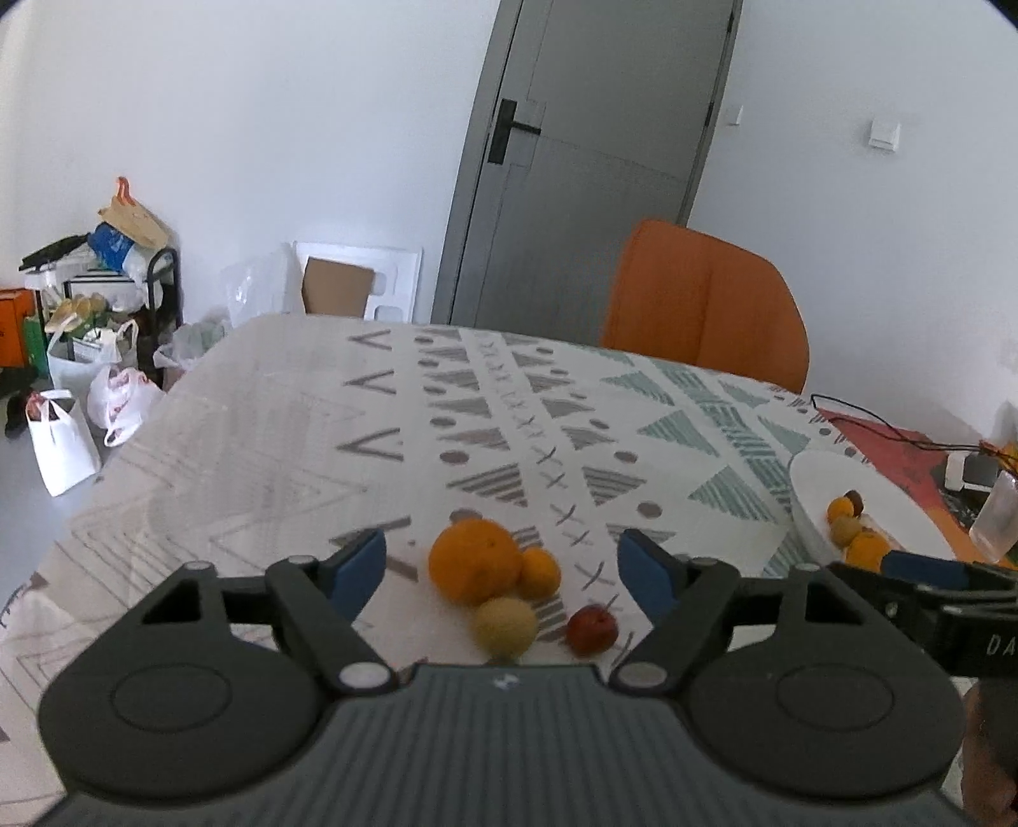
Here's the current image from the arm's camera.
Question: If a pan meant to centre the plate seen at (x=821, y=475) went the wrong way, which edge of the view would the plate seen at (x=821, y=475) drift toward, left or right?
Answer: right

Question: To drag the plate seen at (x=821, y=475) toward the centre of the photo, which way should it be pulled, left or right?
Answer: left

